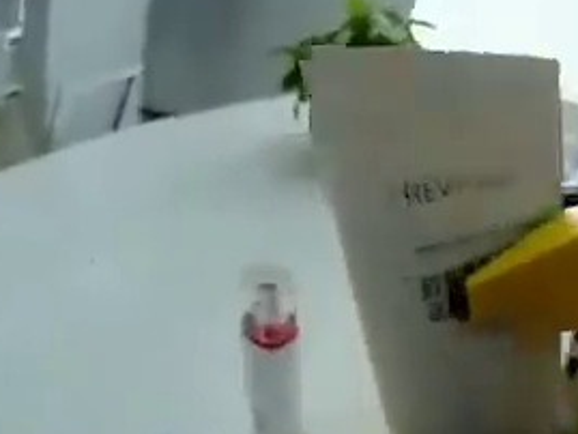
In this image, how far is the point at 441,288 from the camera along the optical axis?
0.247 feet

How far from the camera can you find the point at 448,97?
6.7cm

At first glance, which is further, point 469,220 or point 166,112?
point 166,112

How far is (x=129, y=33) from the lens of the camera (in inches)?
108.04

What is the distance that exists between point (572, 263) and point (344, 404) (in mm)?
398

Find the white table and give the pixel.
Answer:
(9, 314)

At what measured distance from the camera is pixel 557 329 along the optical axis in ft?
0.24

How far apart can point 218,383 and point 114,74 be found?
3.592ft

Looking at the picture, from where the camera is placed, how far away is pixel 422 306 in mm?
77

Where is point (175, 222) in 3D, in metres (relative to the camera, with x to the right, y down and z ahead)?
(-0.197, 0.005, 0.764)

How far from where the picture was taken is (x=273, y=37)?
283.2 cm

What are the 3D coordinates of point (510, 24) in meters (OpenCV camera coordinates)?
(1.043, -1.023, 1.995)

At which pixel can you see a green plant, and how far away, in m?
(353, 35), 0.983 m

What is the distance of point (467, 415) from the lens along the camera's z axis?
81 millimetres

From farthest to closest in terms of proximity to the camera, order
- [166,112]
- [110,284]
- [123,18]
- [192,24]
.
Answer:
[166,112], [192,24], [123,18], [110,284]

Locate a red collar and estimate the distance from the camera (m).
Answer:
[271,336], 0.331 m

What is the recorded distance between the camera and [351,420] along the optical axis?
1.344 ft

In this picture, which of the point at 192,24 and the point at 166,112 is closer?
the point at 192,24
